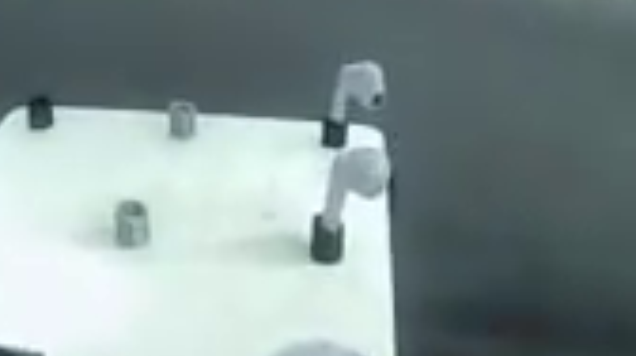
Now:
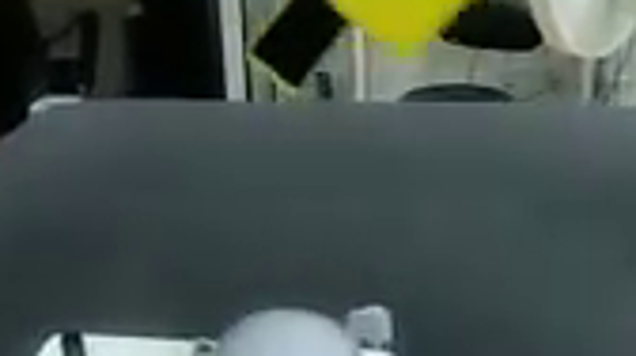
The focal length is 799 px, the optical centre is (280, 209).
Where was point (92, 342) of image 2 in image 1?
[61, 111]
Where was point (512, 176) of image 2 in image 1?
[486, 22]
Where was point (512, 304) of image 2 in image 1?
[496, 111]
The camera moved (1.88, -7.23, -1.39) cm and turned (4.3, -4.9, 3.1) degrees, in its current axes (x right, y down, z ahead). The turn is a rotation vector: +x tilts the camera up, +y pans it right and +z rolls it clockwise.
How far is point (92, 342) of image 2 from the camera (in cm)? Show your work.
In image 1: (61, 111)
Lens distortion: too large to triangulate
Depth by eye ≈ 35.4 cm
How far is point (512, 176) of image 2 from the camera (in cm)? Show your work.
In image 1: (486, 22)
Lens distortion: too large to triangulate
Depth by eye ≈ 51.5 cm
